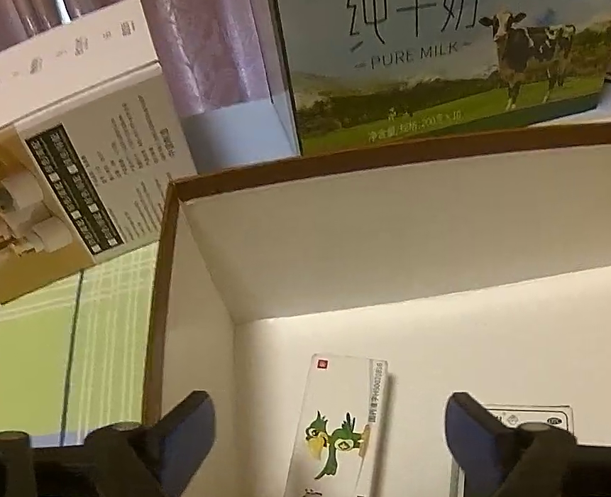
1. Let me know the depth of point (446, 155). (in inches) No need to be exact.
Roughly 9 inches
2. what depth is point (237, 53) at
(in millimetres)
Roughly 1311 millimetres
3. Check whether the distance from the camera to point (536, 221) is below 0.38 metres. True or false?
True
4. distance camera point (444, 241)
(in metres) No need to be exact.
Roughly 0.27 metres
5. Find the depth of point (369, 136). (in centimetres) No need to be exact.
Roughly 37 centimetres
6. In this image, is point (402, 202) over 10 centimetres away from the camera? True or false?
True
